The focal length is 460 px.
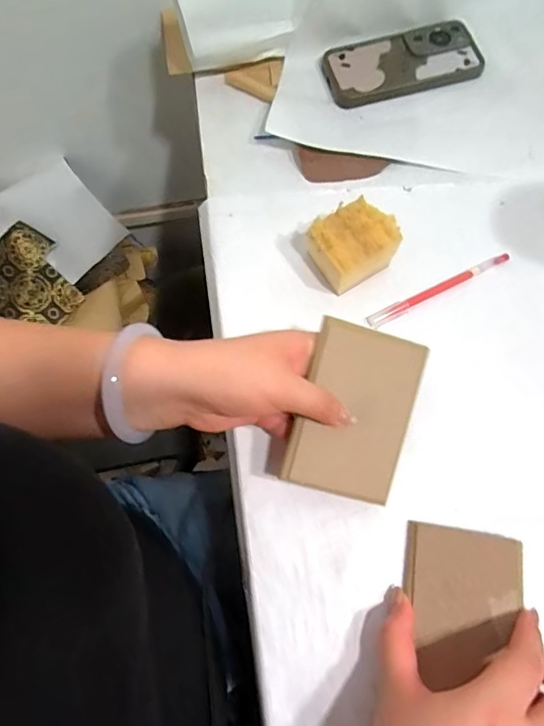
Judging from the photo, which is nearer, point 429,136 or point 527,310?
point 527,310

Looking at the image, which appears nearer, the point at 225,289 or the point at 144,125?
the point at 225,289

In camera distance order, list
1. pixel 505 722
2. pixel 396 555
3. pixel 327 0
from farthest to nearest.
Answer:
pixel 327 0
pixel 396 555
pixel 505 722

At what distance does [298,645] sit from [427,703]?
0.094 m

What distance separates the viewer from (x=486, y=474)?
0.368 metres

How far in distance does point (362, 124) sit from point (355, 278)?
0.619ft

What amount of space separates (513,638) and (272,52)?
576 millimetres

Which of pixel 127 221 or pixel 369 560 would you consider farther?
pixel 127 221

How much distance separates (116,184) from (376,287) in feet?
1.805

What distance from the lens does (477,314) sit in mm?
412

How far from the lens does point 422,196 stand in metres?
0.453

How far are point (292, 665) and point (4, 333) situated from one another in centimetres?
30.8

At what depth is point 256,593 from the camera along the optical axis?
0.345m

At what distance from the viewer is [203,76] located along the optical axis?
0.520 meters

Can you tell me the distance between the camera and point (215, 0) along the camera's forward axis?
19.15 inches

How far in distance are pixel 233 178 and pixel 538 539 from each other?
416 millimetres

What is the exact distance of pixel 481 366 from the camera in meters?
0.399

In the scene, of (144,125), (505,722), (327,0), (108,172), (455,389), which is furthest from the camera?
(108,172)

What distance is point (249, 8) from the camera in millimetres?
507

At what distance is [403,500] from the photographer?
0.360 metres

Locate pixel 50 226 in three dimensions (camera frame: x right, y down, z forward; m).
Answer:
(-0.356, -0.219, 0.745)

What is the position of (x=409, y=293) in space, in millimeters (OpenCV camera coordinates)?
(124, -63, 419)

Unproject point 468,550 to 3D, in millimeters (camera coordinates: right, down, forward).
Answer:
(143, 137, 337)
